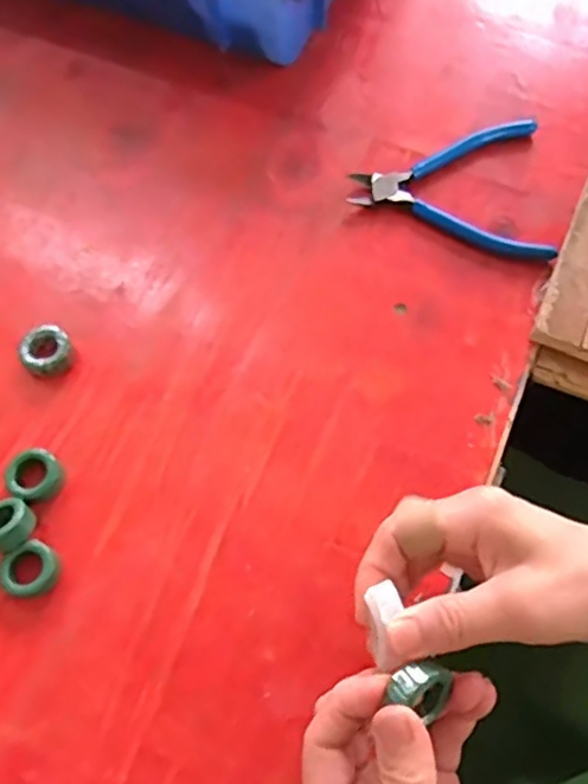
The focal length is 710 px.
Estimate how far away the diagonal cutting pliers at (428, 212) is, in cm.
51.1
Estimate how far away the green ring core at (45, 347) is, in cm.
45.4
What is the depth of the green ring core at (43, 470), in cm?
41.9
